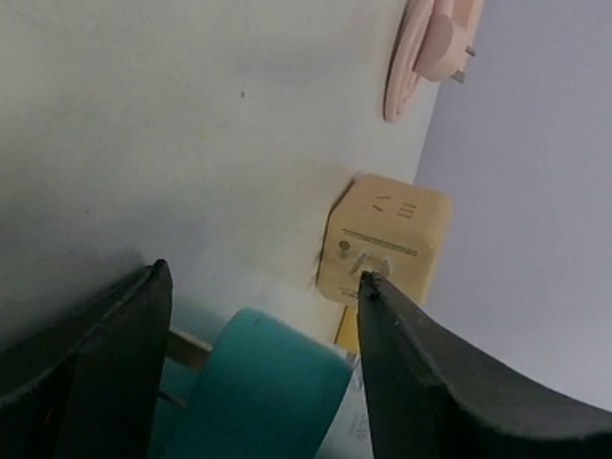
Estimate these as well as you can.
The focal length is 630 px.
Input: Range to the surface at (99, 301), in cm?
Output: approx. 12.7cm
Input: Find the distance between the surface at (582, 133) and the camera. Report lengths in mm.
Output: approx. 720mm
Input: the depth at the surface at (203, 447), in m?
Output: approx. 0.131m
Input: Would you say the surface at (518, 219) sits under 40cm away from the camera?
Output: nope
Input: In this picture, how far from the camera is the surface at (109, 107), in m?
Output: approx. 0.111m
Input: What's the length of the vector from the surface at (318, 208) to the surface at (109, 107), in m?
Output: approx. 0.192m
